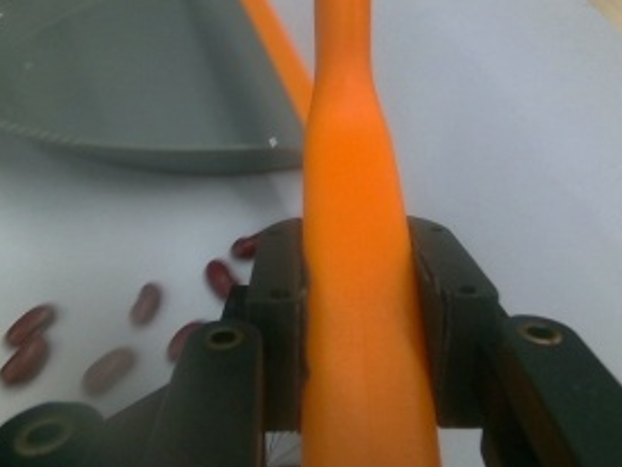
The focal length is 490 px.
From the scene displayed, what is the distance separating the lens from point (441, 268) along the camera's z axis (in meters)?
0.082

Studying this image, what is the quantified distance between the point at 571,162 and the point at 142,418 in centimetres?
20.9

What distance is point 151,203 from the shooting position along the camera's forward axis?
17.8 cm

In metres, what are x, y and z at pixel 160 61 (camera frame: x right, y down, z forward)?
(-0.067, -0.077, 0.216)

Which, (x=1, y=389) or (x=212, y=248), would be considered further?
(x=212, y=248)

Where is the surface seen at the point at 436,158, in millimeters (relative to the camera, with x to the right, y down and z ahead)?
(53, -32, 206)

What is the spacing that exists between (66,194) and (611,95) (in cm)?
25.3

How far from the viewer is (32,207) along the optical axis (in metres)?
0.171

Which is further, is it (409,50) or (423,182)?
(409,50)

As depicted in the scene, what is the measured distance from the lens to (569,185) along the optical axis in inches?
8.10

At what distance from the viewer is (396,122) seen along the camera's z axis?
8.46 inches

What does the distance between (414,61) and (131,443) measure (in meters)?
0.222

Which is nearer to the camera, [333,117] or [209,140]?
[333,117]

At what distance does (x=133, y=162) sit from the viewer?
0.172 m

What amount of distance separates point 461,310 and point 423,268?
13mm

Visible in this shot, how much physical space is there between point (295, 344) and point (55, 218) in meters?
0.131

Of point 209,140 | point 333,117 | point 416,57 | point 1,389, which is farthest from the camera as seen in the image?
point 416,57

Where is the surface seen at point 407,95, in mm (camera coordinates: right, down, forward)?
(45, -64, 226)

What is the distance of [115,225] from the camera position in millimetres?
171

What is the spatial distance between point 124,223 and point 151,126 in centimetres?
4.6

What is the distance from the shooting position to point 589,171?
0.211 m

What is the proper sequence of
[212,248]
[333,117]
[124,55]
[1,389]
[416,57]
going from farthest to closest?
1. [416,57]
2. [124,55]
3. [212,248]
4. [1,389]
5. [333,117]

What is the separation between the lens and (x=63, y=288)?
157mm
